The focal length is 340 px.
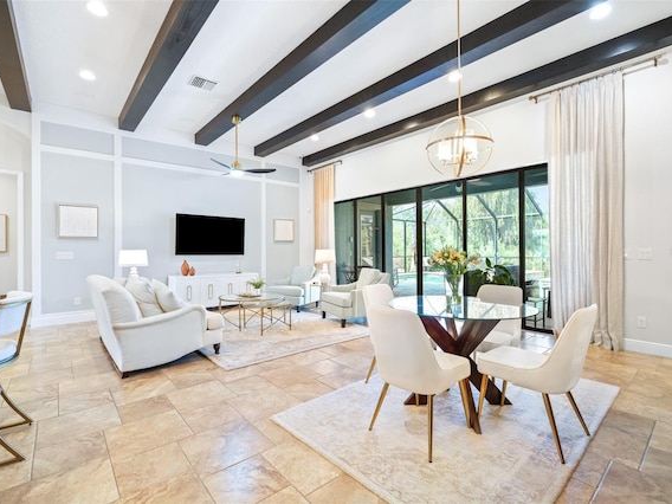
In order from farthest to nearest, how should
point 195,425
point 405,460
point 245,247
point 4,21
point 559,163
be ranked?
point 245,247 > point 559,163 > point 4,21 > point 195,425 > point 405,460

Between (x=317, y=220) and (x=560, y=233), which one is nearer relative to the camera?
(x=560, y=233)

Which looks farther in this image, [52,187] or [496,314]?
[52,187]

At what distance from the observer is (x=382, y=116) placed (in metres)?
5.33

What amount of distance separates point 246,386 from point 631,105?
4.88 metres

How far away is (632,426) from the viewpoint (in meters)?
2.26

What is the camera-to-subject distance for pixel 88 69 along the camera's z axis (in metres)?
4.00

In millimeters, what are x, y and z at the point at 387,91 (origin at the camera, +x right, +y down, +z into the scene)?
(620, -1930, 4118)

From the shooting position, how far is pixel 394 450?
1.99 m

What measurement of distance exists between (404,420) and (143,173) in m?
5.71

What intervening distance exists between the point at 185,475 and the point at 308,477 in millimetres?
648

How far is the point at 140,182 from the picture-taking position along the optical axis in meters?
5.80

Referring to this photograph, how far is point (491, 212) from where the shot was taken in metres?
5.05

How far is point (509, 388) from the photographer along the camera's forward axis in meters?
2.86

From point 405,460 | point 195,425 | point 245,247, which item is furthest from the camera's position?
point 245,247

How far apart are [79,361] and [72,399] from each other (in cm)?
109

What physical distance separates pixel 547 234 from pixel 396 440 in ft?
12.0

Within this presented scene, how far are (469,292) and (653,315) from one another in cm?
205

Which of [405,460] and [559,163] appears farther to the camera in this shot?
[559,163]

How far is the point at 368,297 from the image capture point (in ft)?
9.86

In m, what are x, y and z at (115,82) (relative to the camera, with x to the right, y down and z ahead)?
(-2.80, -2.16, 4.32)

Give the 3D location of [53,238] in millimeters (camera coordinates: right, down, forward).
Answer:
(-4229, -204, 5092)

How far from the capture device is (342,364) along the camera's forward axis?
11.4 ft
